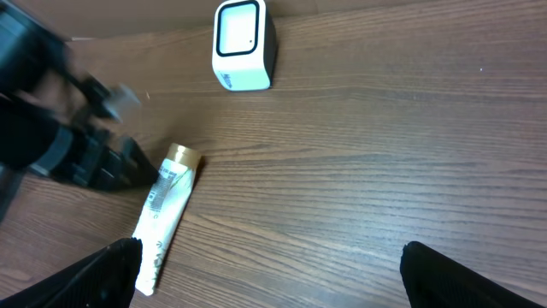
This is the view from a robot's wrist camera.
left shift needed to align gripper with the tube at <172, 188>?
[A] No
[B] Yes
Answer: [B] Yes
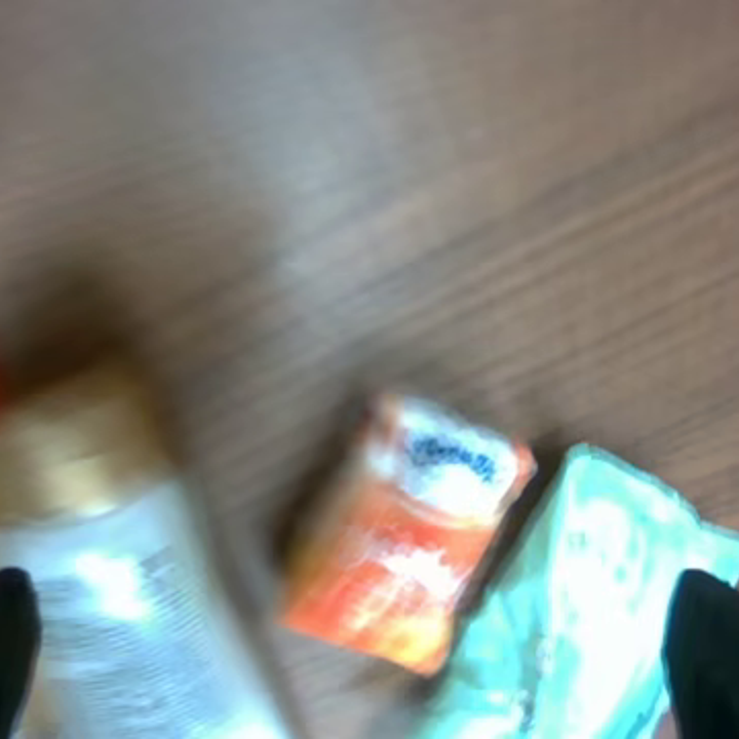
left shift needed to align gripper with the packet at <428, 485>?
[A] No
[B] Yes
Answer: [A] No
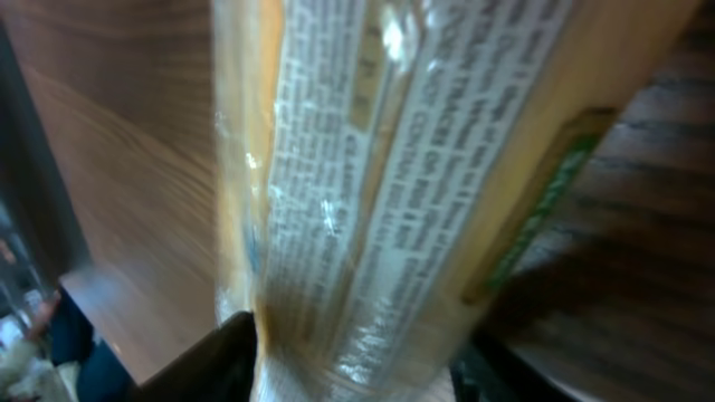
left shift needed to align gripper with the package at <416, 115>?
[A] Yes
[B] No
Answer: [B] No
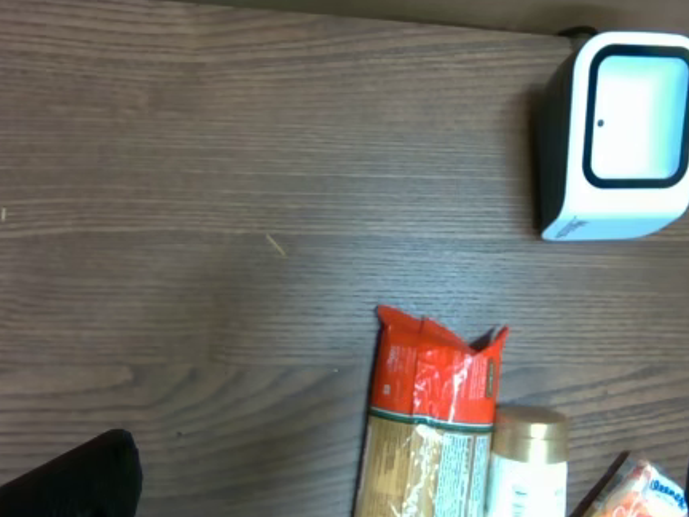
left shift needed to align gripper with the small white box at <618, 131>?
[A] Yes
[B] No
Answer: [B] No
